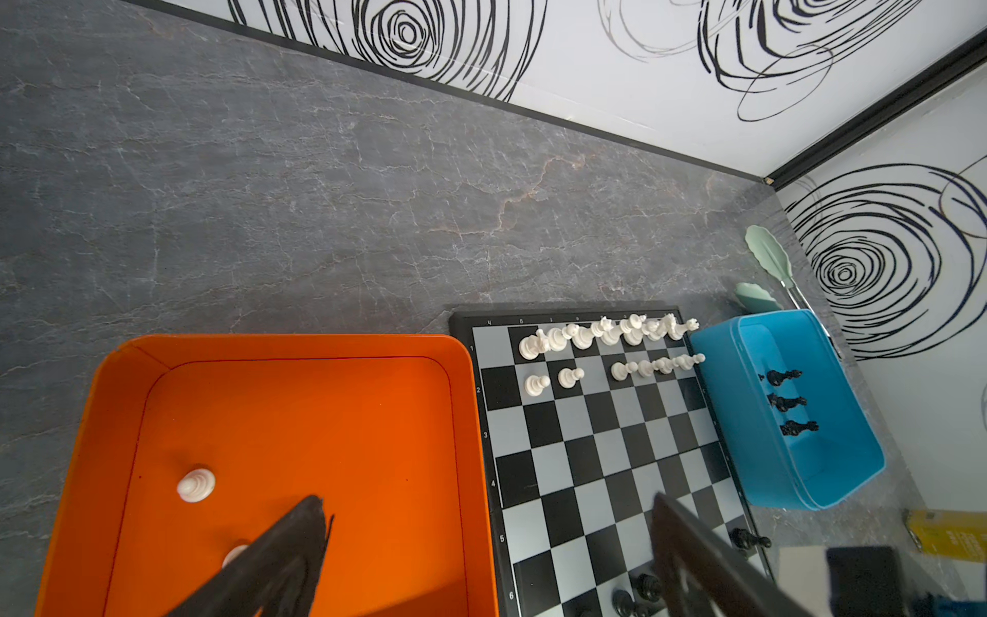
Question: Determine the left-right offset of the orange tray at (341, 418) from the fingertips. A rough figure will do.
Answer: 4 in to the left

Question: How far do the arm's fingertips sit from the board at (584, 448)? A rough figure will do.
Answer: around 8 in

Question: Work out how far the gripper fingertips are from the pawn at (622, 369). A rough figure will do.
Answer: around 10 in

Question: Tell me how much farther the gripper must advance to line up with the white chessman at (570, 376). A rough figure will do.
Answer: around 7 in

Question: The white chessman at (570, 376), left or right of the fingertips, and how much? A rough figure will do.
Answer: 3 in to the right

Question: Given the gripper's current pointing direction, how far ahead of the fingertips is the orange tray? A rough figure will do.
Answer: around 5 in

